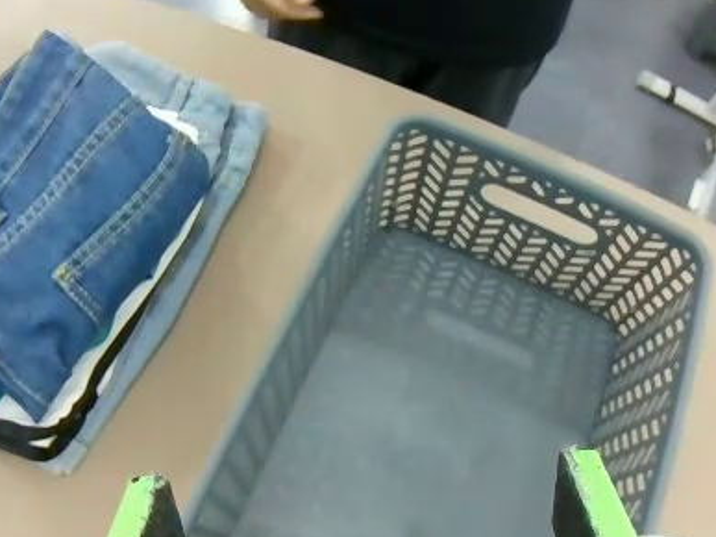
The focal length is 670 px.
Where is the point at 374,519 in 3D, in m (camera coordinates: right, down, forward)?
(0.010, 0.162, 0.417)

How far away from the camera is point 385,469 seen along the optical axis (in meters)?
0.43

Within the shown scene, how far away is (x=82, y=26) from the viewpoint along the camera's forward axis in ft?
1.95

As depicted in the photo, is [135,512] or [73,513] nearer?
[135,512]

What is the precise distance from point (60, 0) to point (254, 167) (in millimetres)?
306

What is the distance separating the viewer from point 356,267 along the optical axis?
1.546 feet

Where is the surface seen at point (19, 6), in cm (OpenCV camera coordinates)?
(-35.3, -27.4, 60.6)

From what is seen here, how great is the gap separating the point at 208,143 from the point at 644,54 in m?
1.84

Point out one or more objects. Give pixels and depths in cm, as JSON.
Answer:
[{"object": "jeans", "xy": [45, 221], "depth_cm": 38.2}]

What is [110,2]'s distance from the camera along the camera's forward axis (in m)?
0.61

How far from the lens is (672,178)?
1.71 metres

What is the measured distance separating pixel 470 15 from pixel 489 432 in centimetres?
42.9

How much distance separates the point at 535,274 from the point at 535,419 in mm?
108

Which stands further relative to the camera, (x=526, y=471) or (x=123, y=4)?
(x=123, y=4)

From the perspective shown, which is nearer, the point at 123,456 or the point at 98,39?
the point at 123,456

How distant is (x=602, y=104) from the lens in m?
1.80

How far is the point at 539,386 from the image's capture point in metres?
0.47

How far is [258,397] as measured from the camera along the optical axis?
335 mm
